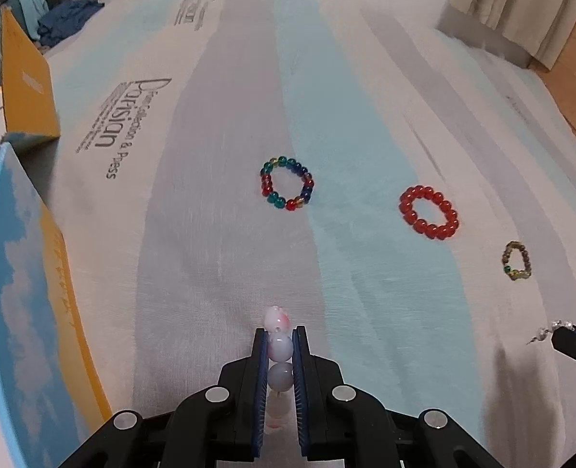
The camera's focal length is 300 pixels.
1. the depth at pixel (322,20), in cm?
71 cm
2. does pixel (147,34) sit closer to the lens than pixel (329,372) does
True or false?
false
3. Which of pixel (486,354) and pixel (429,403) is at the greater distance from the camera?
pixel (486,354)
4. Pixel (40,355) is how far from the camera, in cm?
10 cm
